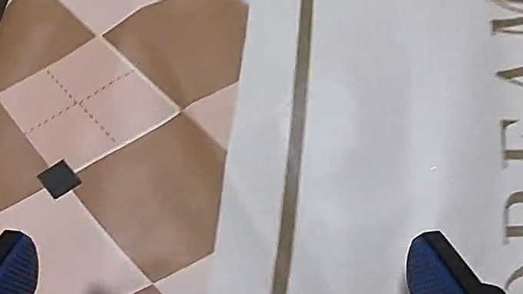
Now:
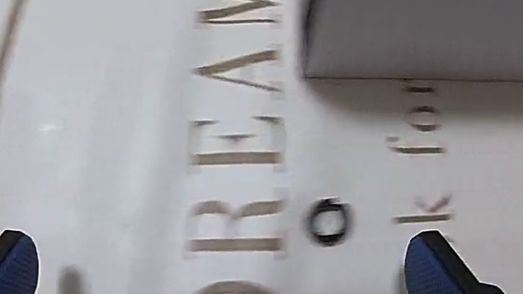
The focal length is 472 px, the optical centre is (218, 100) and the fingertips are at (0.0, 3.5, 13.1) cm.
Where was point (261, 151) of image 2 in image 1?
out of view
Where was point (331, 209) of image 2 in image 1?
out of view
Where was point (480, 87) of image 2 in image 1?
out of view
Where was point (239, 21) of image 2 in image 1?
[522, 32]
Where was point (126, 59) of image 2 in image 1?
[435, 58]
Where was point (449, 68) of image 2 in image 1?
out of view
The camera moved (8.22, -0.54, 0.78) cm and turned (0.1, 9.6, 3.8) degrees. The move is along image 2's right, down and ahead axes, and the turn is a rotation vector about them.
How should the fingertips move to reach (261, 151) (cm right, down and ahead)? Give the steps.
Same point in image 1: out of view, so can't triangulate
Estimated depth: about 14.6 cm
Right of the camera = (x - centre x) * depth / focal length = (261 - 218) * 14.6 / 472 = 1.3 cm
Down from the camera = (y - centre y) * depth / focal length = (151 - 100) * 14.6 / 472 = 1.6 cm
From the fingertips = (right, down, depth) - fingertips = (1.3, 1.6, 14.6) - (0.0, 3.5, 13.1) = (1.3, -1.9, 1.5) cm
Would closing now pinch that exact spot? no
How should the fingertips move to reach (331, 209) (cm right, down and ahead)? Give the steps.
Same point in image 1: out of view, so can't triangulate
Estimated depth: about 13.7 cm
Right of the camera: about 3.4 cm
Down from the camera: about 3.3 cm
From the fingertips = (right, down, depth) - fingertips = (3.4, 3.3, 13.7) - (0.0, 3.5, 13.1) = (3.4, -0.2, 0.6) cm
Would closing now pinch that exact spot? maybe
